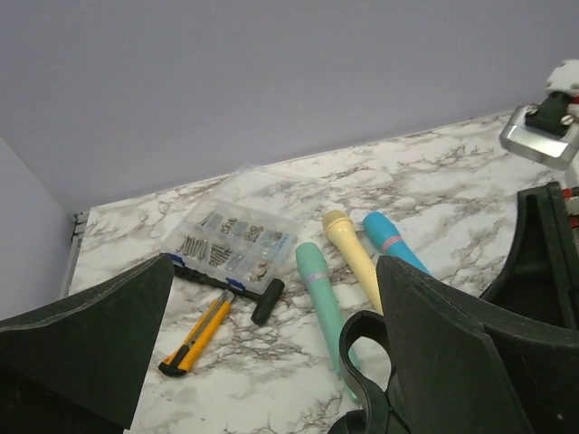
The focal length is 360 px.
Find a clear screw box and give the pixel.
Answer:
(231, 240)

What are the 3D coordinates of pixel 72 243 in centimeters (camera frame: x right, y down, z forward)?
(-43.4, 4.4, 69.5)

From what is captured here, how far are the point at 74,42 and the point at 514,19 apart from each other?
770mm

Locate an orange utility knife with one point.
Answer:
(194,334)

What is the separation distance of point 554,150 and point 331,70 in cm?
52.9

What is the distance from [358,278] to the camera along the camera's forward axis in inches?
20.58

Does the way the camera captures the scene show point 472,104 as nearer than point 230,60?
No

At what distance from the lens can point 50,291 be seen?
62.0 cm

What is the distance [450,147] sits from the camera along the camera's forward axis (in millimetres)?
738

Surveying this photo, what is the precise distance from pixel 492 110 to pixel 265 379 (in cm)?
75.9

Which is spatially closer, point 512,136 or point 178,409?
point 512,136

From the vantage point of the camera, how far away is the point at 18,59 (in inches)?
20.97

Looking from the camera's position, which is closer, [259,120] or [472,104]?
[259,120]

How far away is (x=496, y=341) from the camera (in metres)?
0.067

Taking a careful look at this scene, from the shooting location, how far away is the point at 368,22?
1.998 ft

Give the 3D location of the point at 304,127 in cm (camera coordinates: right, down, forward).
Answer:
(2.6, -19.4, 72.9)

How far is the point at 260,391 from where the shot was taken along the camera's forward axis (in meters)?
0.451

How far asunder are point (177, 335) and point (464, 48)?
0.731 metres

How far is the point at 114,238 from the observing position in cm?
66.7
